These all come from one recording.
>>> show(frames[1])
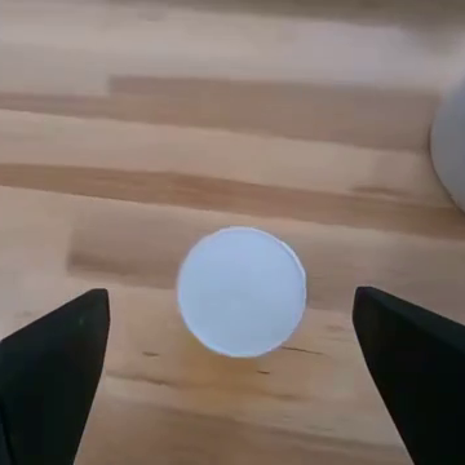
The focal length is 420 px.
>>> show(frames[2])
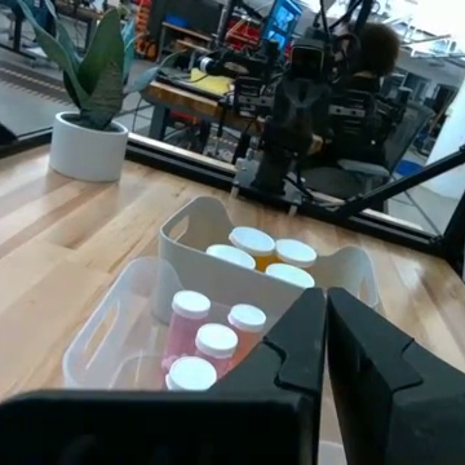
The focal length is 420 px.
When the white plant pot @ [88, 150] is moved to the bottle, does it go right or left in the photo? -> right
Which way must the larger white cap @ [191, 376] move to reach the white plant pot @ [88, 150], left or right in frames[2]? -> left
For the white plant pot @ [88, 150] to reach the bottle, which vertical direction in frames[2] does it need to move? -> down
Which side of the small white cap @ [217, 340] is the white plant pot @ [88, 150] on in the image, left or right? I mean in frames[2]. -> left
